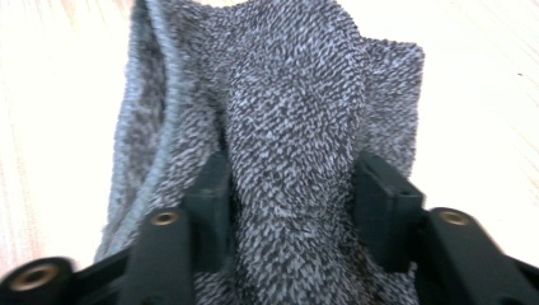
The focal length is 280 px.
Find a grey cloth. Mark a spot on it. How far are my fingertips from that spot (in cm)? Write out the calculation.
Where the fingertips would meet: pixel (290, 168), depth ≈ 11.2 cm
Grey cloth: pixel (261, 80), depth ≈ 9.2 cm
Forward = object depth - fingertip depth = 9.2 - 11.2 = -2.0 cm
Right of the fingertips ≈ -1.1 cm
Down from the fingertips ≈ -3.0 cm
Distance = √(forward² + right² + down²) = √((-2.0)² + (-1.1)² + (-3.0)²) = 3.8 cm
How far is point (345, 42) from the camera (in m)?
0.092
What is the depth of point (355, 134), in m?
0.090
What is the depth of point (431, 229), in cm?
6.1
